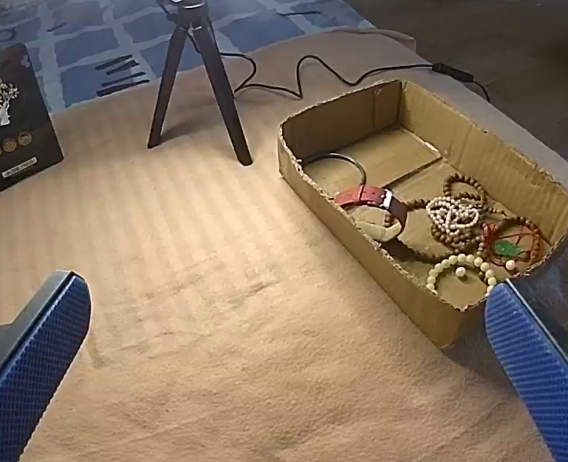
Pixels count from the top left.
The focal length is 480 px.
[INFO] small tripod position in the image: (221, 88)
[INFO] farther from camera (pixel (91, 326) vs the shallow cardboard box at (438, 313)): pixel (91, 326)
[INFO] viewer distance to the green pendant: 406 mm
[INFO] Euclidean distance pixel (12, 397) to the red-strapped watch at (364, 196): 341 mm
